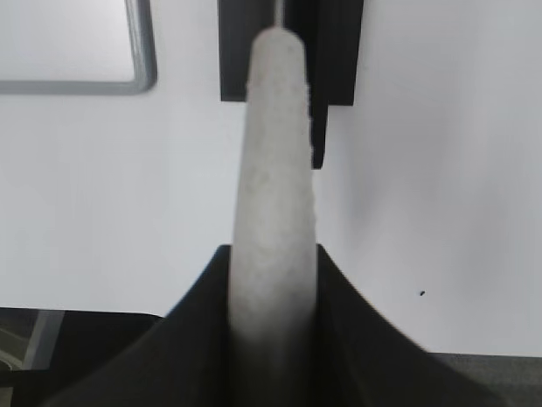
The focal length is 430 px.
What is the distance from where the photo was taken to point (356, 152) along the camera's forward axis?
264mm

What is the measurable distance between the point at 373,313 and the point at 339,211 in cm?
20.2

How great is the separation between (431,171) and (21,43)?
0.812 feet

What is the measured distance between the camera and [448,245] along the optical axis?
11.57 inches

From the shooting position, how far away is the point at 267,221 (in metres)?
0.092

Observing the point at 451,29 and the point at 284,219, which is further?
the point at 451,29

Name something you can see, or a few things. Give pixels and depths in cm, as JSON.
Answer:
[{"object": "knife stand", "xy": [335, 47], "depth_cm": 23.2}]

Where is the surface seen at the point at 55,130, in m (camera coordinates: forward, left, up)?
(0.260, 0.129, 0.044)

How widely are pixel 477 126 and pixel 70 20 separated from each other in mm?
236

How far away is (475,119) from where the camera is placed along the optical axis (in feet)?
0.832

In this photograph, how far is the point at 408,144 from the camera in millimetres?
261

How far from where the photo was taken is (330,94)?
0.803ft

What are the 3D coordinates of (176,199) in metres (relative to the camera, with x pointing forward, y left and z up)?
(0.280, 0.062, 0.003)

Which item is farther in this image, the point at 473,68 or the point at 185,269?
the point at 185,269

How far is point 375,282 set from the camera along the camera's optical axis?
0.309 metres

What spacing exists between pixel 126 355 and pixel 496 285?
30.2 cm

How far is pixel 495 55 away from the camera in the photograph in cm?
23.6

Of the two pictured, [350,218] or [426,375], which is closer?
[426,375]
